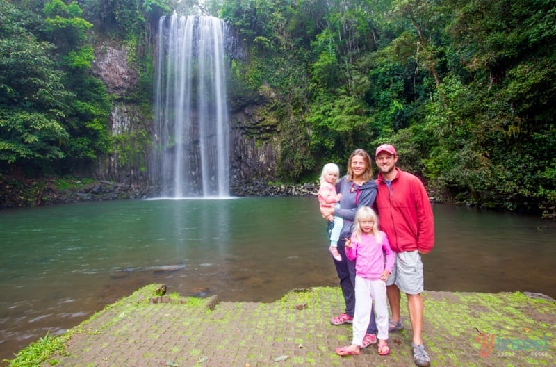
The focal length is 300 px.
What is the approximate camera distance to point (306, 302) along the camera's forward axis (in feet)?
10.9

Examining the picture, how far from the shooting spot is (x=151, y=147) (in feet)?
77.0

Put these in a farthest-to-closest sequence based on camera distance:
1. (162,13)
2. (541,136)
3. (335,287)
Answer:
(162,13), (541,136), (335,287)

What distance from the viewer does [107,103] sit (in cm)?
2159

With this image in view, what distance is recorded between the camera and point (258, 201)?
17969 mm

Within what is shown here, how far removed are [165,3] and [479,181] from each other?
83.1ft

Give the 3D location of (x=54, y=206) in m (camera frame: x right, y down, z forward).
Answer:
(-12.06, 1.22, 16.39)

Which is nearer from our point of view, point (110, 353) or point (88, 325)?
point (110, 353)

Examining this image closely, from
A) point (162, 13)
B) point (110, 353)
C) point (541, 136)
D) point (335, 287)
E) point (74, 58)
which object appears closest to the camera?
point (110, 353)

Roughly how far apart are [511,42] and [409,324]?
10.7 meters

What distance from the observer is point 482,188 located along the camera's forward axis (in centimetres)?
1050

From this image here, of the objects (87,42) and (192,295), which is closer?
(192,295)

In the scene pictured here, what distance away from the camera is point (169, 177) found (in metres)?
23.6

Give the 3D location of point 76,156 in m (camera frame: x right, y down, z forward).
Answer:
(-13.35, -1.82, 20.09)

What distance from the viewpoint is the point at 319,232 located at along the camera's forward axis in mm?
8195

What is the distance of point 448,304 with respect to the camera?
10.4 ft

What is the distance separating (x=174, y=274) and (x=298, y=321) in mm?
2858

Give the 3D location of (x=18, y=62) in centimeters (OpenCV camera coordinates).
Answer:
(-1286, -598, 1505)

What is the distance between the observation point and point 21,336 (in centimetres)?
305

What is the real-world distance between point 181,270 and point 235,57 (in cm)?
2267

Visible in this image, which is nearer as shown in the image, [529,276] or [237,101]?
[529,276]

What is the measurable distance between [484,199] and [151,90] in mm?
22743

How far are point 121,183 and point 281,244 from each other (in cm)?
1916
